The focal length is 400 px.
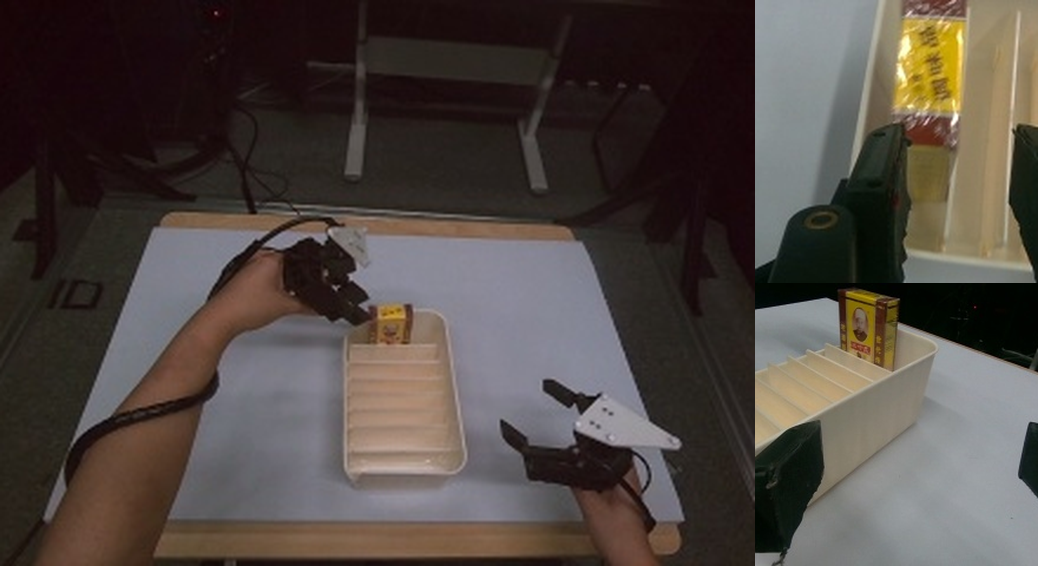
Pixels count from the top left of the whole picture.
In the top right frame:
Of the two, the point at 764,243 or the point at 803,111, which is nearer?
the point at 764,243

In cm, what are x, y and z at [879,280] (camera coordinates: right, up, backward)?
(-0.3, -2.9, -8.2)

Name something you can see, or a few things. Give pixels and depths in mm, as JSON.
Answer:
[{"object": "box", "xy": [933, 66], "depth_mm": 144}]

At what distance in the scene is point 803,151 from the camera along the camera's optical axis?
10.38 inches

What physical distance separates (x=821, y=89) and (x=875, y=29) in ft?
0.347

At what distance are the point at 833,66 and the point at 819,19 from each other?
40 millimetres

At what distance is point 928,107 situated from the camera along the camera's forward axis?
140 mm

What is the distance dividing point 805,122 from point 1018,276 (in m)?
0.168

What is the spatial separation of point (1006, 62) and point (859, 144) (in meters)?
0.102

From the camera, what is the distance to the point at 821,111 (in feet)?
0.888

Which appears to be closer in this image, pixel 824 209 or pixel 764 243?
pixel 824 209

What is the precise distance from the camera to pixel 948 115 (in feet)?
0.455

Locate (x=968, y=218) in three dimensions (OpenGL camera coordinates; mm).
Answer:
(44, -47, -236)

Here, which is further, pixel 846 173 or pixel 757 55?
pixel 757 55

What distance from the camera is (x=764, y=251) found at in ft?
0.812

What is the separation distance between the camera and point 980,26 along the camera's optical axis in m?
0.223

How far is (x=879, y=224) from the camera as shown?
0.080 meters

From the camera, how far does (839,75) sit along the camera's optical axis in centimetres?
27.7
